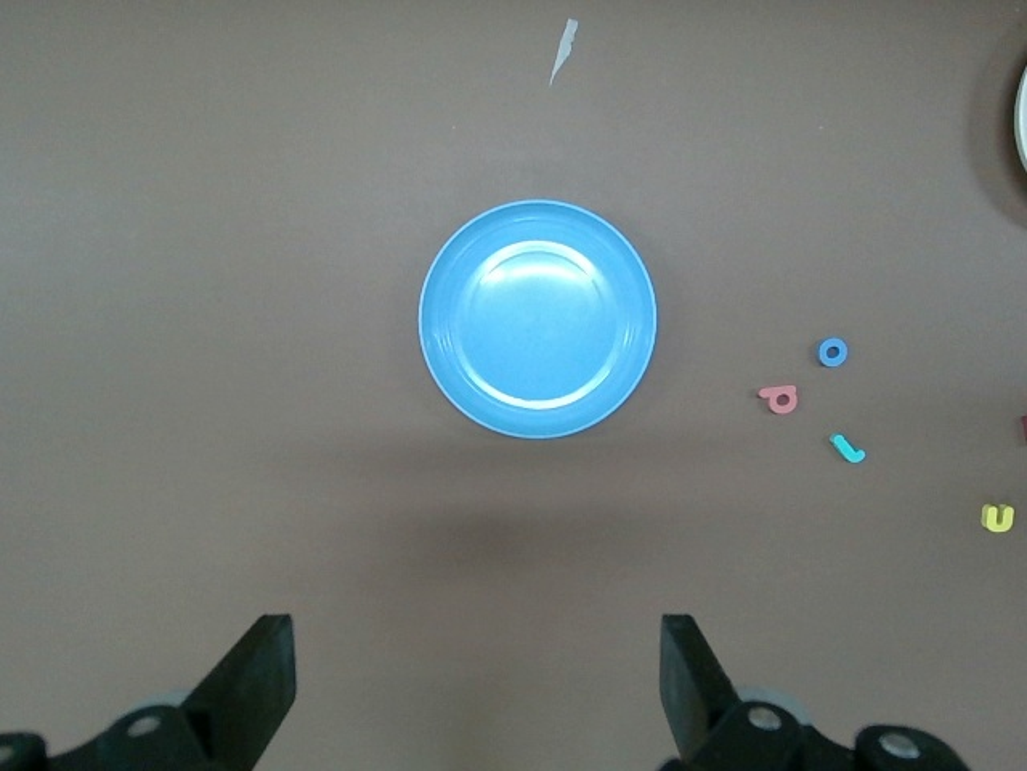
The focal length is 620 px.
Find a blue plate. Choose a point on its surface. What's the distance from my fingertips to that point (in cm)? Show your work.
Where the fingertips would meet: at (479, 627), depth ≈ 16.4 cm
Blue plate: at (538, 318), depth ≈ 53.5 cm
Forward = object depth − fingertip depth = 53.5 − 16.4 = 37.1 cm
Right of the fingertips ≈ 2.7 cm
Down from the fingertips ≈ -12.5 cm
Straight-line distance = √(forward² + right² + down²) = √(37.1² + 2.7² + (-12.5)²) = 39.2 cm
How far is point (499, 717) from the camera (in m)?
0.587
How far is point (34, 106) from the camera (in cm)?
51.9
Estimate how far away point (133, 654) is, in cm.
58.3
